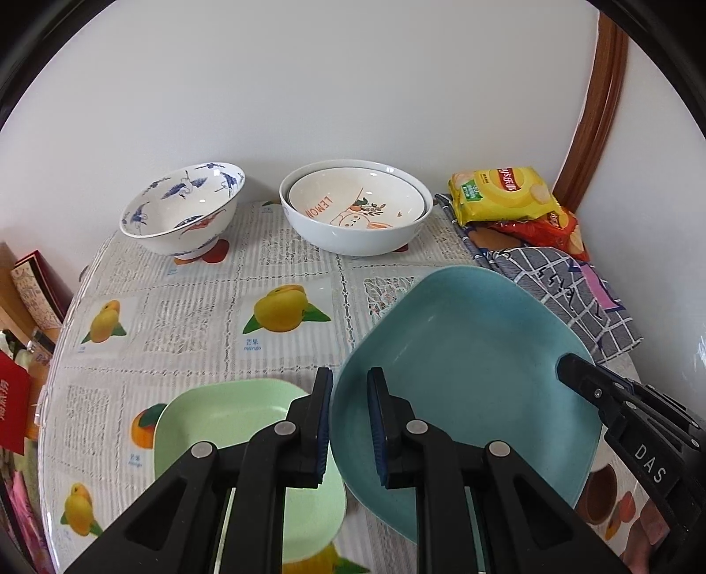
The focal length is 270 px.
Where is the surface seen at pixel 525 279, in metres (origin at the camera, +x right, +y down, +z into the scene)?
(0.209, -0.033, 0.272)

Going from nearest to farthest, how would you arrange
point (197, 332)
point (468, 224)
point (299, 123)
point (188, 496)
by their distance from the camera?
point (188, 496) < point (197, 332) < point (299, 123) < point (468, 224)

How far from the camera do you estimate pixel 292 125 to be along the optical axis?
33.3cm

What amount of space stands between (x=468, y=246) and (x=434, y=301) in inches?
10.97

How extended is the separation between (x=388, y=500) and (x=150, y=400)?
235 millimetres

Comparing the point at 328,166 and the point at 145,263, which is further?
the point at 328,166

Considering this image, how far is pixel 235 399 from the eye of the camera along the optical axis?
0.654 ft

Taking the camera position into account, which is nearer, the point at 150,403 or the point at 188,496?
the point at 188,496

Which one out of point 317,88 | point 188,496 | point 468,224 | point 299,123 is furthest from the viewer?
point 468,224

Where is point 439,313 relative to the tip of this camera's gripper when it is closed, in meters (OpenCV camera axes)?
(0.050, -0.032, 0.014)

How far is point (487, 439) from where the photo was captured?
11.4 cm

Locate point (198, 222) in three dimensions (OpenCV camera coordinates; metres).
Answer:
(-0.159, -0.090, 0.246)

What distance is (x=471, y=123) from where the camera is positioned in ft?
1.179

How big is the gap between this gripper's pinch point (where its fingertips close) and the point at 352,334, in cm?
13.8

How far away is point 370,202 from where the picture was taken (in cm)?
39.3

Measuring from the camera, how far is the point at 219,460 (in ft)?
0.208

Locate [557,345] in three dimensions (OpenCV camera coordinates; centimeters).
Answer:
(12.6, 2.3, 12.7)

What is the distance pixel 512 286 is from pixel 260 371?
0.701 ft

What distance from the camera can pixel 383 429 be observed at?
7.6cm

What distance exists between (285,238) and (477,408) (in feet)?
1.022

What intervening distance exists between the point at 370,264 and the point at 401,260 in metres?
0.043

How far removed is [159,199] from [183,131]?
4.41 inches

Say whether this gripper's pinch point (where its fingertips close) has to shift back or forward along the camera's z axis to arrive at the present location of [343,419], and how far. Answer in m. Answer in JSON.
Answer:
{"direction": "back", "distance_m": 0.023}

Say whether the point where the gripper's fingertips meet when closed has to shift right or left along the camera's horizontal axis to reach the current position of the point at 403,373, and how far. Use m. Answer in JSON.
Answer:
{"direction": "right", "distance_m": 0.026}

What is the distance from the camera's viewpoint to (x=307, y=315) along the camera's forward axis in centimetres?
27.4

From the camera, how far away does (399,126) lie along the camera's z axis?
0.359 meters
